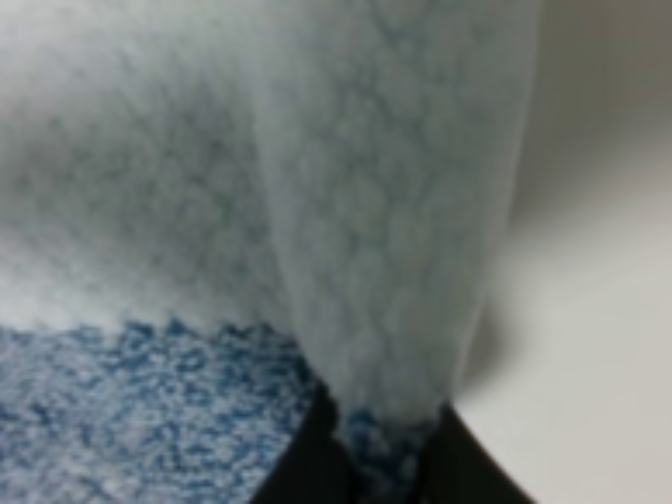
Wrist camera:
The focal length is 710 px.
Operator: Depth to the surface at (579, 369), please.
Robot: ~15.2 centimeters
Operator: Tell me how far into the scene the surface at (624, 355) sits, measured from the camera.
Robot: ~15.1 centimeters
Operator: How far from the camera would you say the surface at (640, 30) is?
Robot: ~12.8 centimeters
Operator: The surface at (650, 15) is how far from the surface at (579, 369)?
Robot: ~7.2 centimeters
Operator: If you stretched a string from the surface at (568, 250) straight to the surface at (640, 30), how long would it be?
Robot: ~4.3 centimeters
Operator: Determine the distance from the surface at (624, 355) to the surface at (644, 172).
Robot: ~4.0 centimeters
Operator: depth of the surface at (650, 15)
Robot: ~12.7 centimeters
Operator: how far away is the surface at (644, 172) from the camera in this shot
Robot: ~13.8 centimeters
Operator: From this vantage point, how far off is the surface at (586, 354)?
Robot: ~15.1 centimeters
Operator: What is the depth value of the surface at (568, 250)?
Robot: ~14.3 centimeters
